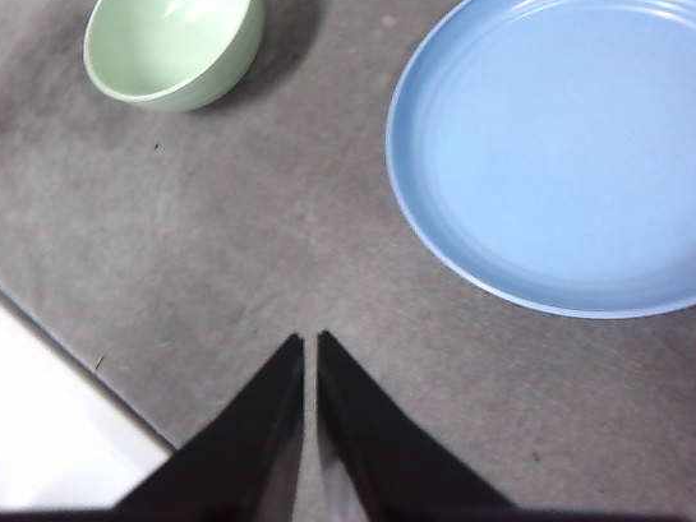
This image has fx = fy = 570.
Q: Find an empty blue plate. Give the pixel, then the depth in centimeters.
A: (556, 128), 31 cm
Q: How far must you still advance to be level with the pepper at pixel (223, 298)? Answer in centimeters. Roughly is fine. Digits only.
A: Not in frame
